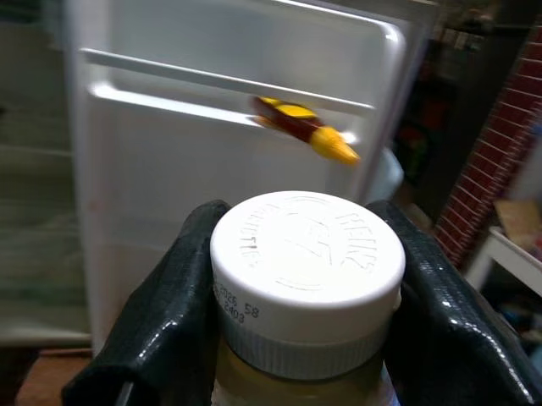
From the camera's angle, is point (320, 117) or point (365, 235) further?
point (320, 117)

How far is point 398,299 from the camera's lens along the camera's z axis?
66 millimetres

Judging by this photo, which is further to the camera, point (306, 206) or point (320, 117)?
point (320, 117)

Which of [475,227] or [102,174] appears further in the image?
[475,227]

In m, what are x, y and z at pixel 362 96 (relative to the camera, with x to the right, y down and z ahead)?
(0.118, -0.130, 0.431)

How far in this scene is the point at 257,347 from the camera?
0.06 m

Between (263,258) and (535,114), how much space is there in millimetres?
1375

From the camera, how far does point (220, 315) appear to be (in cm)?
6.5

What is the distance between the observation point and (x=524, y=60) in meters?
1.14

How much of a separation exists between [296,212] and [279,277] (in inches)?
0.78

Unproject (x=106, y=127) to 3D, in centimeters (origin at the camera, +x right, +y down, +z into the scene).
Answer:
(-20.4, -9.1, 43.1)

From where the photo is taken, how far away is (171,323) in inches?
2.10

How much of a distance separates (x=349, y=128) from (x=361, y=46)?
0.341 ft

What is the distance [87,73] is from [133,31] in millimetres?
76

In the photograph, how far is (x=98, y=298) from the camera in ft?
1.85

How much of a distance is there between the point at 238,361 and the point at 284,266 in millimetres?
21

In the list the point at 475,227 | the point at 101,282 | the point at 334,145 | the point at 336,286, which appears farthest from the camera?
the point at 475,227

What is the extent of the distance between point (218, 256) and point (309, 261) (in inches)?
0.66

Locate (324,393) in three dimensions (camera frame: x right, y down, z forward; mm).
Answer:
(11, 36, 64)

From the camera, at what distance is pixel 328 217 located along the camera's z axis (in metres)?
0.07

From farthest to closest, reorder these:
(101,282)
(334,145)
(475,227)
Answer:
1. (475,227)
2. (101,282)
3. (334,145)

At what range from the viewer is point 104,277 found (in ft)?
1.82

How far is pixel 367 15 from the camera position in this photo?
40.4 centimetres
